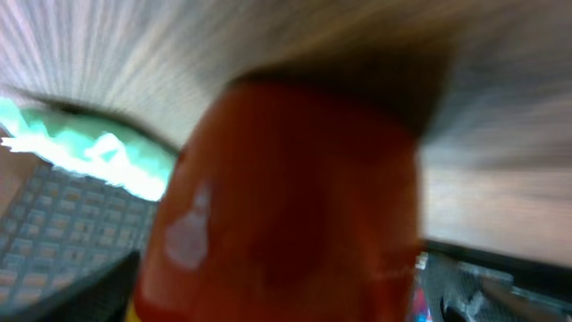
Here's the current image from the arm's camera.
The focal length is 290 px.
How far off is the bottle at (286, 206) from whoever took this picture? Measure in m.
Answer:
0.055 m
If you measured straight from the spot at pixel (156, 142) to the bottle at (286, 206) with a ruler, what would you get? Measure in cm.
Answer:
14.3 cm
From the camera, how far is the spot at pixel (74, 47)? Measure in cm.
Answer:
7.3 cm
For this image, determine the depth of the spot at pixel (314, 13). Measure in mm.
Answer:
40 mm
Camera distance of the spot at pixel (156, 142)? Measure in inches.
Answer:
6.9 in
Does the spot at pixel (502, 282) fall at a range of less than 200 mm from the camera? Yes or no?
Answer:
No
